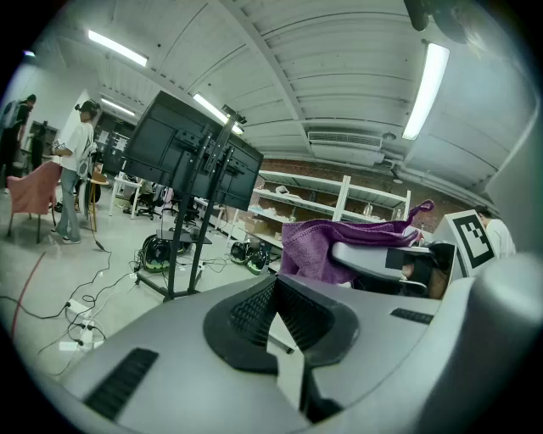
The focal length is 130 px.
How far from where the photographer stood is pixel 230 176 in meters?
1.162

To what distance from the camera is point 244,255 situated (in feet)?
7.099

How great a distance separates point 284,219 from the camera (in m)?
2.307

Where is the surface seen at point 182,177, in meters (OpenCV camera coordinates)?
(-0.686, -0.283, 0.841)

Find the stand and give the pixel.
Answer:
(183, 229)

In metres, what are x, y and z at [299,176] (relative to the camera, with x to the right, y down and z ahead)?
(0.476, -0.693, 2.262)

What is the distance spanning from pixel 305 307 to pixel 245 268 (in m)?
2.240

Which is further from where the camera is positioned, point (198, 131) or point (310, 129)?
point (310, 129)

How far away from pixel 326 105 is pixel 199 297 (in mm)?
2411

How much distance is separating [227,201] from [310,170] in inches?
90.22

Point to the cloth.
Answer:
(322,247)

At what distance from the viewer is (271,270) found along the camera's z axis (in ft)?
6.996

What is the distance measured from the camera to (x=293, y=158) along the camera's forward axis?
120.63 inches

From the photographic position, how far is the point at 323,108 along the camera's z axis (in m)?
1.607

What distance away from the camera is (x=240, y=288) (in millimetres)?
79

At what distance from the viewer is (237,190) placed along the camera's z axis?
1256 mm

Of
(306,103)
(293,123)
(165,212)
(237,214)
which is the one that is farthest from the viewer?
(165,212)

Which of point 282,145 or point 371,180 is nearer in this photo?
point 371,180

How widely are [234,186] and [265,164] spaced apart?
2545 mm
